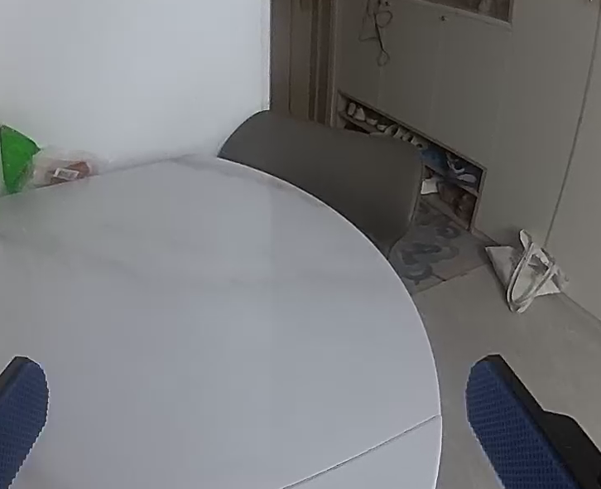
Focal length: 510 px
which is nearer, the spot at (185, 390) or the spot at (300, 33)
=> spot at (185, 390)
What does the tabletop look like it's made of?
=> Polished marble or a similar stone
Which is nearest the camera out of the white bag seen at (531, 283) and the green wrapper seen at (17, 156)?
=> green wrapper
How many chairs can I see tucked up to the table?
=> There is one chair in view.
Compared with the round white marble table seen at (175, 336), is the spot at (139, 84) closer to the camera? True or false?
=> false
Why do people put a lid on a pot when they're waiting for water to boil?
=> The lid traps heat and steam, so the water boils sooner.
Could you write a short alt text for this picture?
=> A pale rounded tabletop with a chair beside it, in a room with a low shoe shelf and a bag on the floor.
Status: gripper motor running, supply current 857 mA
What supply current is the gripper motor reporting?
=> 857 mA
